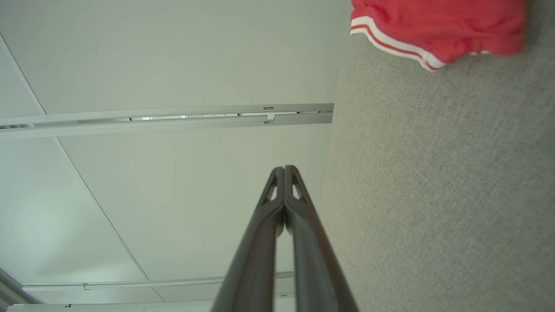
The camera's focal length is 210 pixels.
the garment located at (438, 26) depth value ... 5 in
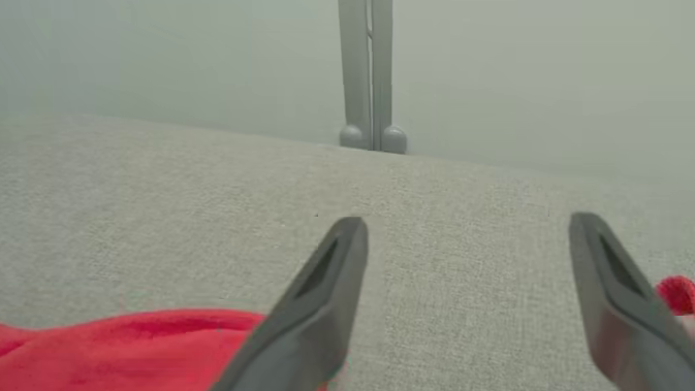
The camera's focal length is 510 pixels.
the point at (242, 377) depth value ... 3 in
